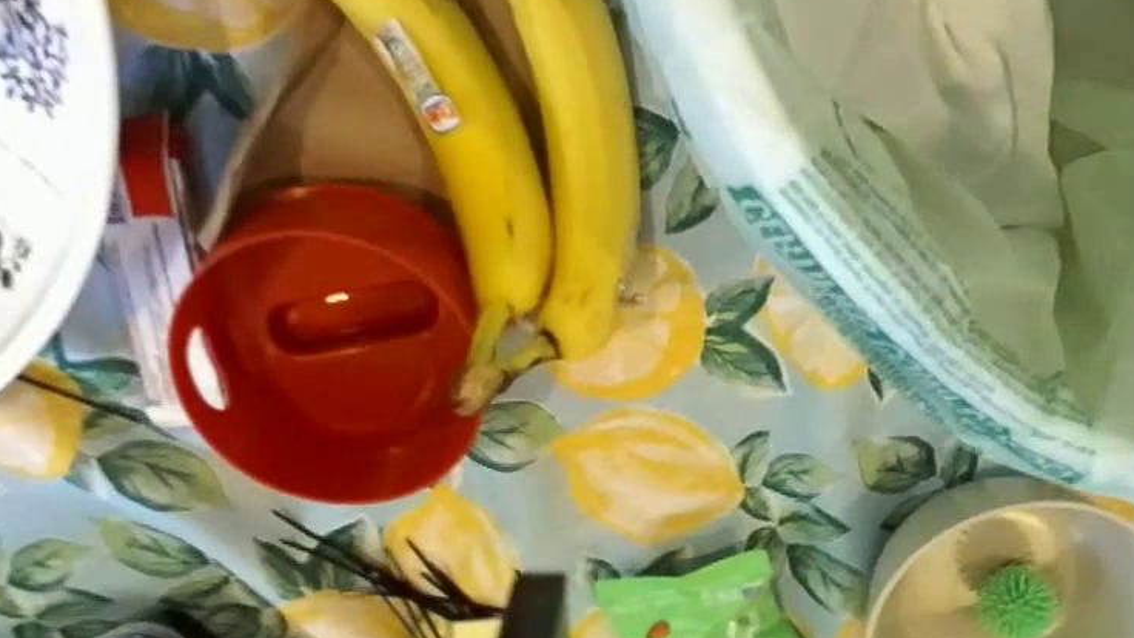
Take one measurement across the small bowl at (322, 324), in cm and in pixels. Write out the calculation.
Physical size ≈ 12.8 cm
Edges: (316, 185), (328, 501)
Size in the image = √((328 - 316)² + (501 - 185)²) = 316 px
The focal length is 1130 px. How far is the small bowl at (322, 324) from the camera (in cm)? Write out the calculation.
Depth = focal length × physical size / size in the image = 1130 × 12.8 / 316 = 45.8 cm
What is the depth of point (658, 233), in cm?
48.5
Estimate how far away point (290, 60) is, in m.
0.435
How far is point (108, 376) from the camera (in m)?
0.496
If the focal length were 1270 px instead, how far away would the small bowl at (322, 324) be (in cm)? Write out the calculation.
Depth = focal length × physical size / size in the image = 1270 × 12.8 / 316 = 51.4 cm
